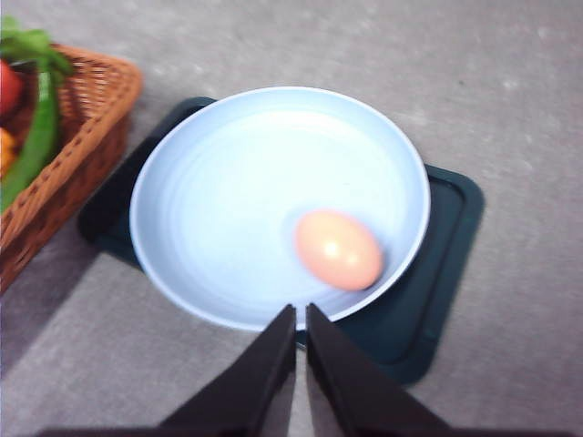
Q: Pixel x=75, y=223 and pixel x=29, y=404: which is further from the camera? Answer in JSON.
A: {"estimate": "pixel x=75, y=223"}
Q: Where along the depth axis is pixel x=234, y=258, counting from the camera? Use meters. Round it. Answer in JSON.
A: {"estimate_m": 0.28}
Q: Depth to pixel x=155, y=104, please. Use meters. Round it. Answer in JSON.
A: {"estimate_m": 0.38}
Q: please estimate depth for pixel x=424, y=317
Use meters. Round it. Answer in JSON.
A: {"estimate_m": 0.25}
